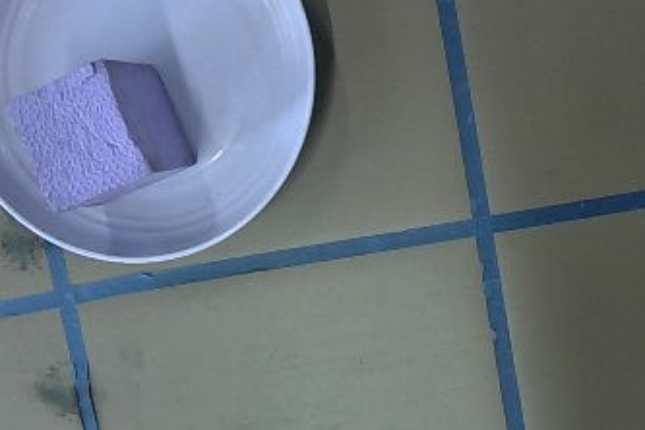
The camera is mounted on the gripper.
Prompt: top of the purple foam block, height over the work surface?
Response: 73 mm

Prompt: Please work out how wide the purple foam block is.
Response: 74 mm

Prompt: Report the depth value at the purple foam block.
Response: 424 mm

